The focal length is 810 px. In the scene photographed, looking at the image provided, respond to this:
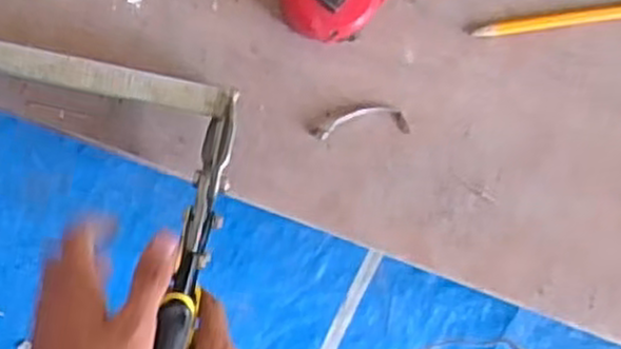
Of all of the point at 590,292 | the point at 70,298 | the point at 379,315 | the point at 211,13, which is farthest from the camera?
the point at 379,315

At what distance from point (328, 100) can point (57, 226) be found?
804 mm

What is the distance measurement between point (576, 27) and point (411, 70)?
0.394ft

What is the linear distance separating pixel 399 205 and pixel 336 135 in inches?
2.64

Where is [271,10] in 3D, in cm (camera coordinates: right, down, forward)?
(-2.9, -11.2, 57.6)

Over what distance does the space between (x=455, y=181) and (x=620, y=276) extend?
0.467 ft

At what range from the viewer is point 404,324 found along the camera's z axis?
1.38 meters

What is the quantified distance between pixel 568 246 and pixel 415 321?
0.78 meters

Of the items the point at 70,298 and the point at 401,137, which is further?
the point at 401,137

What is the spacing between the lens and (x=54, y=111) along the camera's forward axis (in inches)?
21.75

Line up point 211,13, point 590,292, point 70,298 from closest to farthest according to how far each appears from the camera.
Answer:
point 70,298 → point 211,13 → point 590,292

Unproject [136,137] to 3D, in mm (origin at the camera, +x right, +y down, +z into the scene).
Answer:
(-122, -26, 562)

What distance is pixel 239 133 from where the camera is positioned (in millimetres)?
579

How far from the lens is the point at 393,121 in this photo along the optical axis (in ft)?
1.95

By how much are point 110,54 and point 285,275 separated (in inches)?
32.45

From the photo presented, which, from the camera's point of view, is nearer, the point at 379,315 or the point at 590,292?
the point at 590,292

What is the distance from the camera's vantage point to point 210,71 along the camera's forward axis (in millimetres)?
570

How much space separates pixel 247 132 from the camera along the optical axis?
1.903ft

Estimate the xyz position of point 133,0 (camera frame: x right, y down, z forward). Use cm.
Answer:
(-12.3, -11.9, 56.0)

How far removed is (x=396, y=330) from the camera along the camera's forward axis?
137.5cm

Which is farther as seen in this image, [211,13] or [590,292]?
[590,292]

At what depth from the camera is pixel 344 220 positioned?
0.59m

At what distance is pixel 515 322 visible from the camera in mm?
1416
